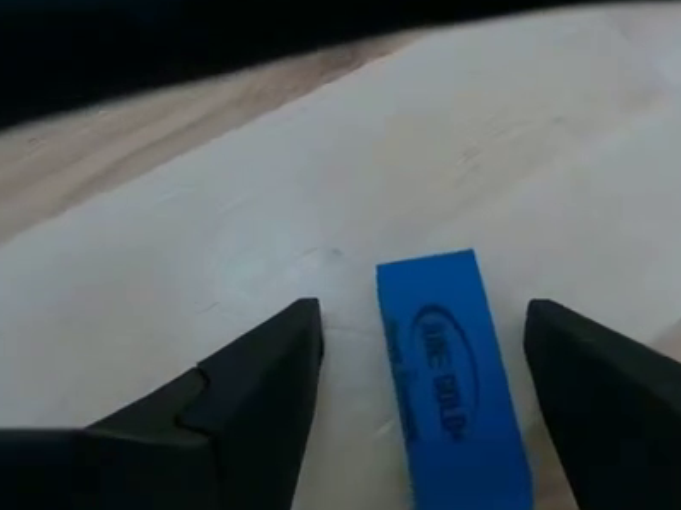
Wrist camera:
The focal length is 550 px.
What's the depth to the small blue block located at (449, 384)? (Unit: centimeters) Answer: 9.2 cm, roughly.
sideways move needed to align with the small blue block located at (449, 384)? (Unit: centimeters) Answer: Should be 0.2 cm to the right.
